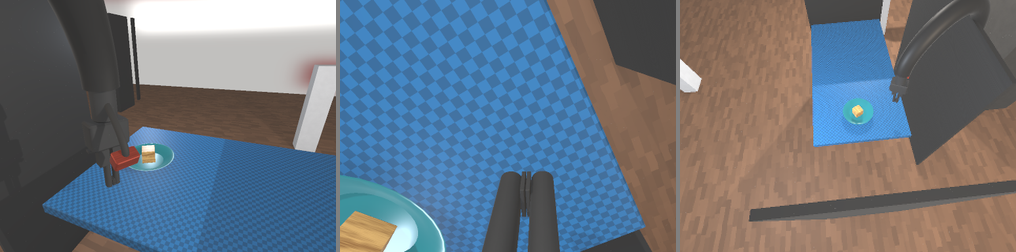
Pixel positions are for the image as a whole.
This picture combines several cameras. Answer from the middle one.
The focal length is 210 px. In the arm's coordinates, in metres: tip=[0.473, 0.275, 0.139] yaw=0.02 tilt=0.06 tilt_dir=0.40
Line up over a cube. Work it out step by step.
Cube: pixel (360, 246)
Spot straight below the gripper: (527, 133)
Gap right in the picture: about -0.164 m
Gap up in the picture: about -0.096 m
Picture right, in the arm's axes = (cos(yaw), sin(yaw)) = (cos(0.02), sin(0.02)) = (1.000, 0.020)
Picture up, in the arm's axes = (-sin(yaw), cos(yaw)) = (-0.020, 1.000)
Move = gap right * picture right + gap up * picture up = -0.164 * (1.000, 0.020) + (-0.096) * (-0.020, 1.000) = (-0.162, -0.099) m
Goal = tip + move = (0.473, 0.275) + (-0.162, -0.099) = (0.311, 0.176) m
Length of the move = sqrt((-0.162)^2 + (-0.099)^2) = 0.190 m
Lined up already (within 0.02 m)? 0.190 >= 0.02, so no
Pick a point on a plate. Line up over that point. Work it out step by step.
Plate: pixel (409, 239)
Spot straight below the gripper: (527, 133)
Gap right in the picture: about -0.145 m
Gap up in the picture: about -0.129 m
Picture right, in the arm's axes = (cos(yaw), sin(yaw)) = (cos(0.02), sin(0.02)) = (1.000, 0.020)
Picture up, in the arm's axes = (-sin(yaw), cos(yaw)) = (-0.020, 1.000)
Move = gap right * picture right + gap up * picture up = -0.145 * (1.000, 0.020) + (-0.129) * (-0.020, 1.000) = (-0.142, -0.132) m
Goal = tip + move = (0.473, 0.275) + (-0.142, -0.132) = (0.331, 0.143) m
Length of the move = sqrt((-0.142)^2 + (-0.132)^2) = 0.194 m
Lined up already (within 0.02 m)? 0.194 >= 0.02, so no
